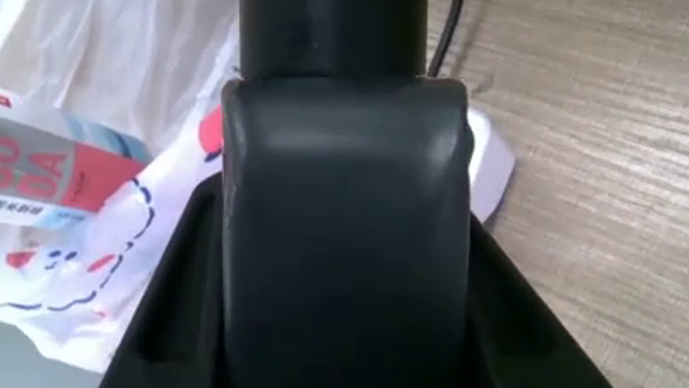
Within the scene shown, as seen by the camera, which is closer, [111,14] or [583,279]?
[583,279]

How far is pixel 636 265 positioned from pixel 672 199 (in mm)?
30

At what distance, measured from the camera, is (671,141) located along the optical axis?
0.824 feet

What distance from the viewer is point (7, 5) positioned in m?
0.350

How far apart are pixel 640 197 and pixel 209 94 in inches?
8.90

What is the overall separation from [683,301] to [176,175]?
21.5 centimetres

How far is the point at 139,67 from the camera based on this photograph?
342 millimetres

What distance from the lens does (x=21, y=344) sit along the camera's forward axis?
1291 millimetres

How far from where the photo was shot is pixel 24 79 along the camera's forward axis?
35.6cm

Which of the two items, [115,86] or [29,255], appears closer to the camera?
[29,255]

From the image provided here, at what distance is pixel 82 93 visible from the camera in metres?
0.364

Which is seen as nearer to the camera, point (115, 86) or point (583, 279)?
point (583, 279)

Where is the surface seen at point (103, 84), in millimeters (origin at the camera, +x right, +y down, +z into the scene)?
(-162, -74, 362)

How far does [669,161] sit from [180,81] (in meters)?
0.253

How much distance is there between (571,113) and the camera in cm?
26.6

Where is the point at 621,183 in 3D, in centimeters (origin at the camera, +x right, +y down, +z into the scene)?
(11.5, -0.4, 25.4)

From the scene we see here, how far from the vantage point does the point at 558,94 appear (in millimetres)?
269

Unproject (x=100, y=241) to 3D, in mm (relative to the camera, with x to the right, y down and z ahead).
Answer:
(-112, 22, 244)

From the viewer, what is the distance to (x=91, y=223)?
0.811 feet

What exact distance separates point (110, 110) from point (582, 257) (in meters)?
0.287
